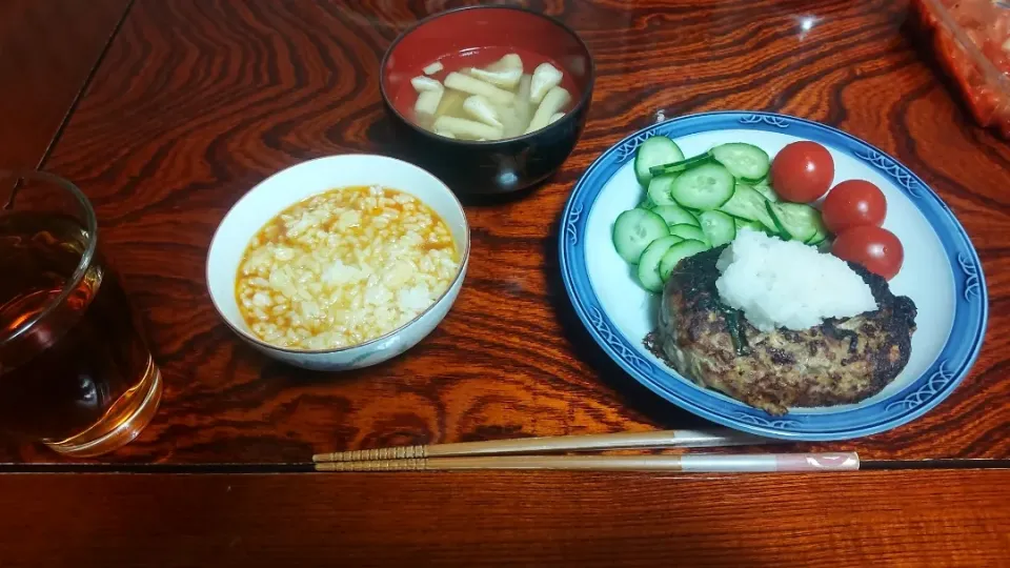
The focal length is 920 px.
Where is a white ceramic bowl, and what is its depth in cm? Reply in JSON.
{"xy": [308, 187], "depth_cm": 45.1}
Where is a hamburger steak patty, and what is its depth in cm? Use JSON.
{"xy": [780, 349], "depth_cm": 38.1}
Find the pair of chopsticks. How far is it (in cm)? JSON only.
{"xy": [586, 443], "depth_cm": 39.0}
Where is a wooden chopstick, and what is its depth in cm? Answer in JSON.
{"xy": [614, 465], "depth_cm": 38.3}
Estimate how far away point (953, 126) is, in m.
0.518
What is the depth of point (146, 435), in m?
0.402
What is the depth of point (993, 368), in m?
0.415
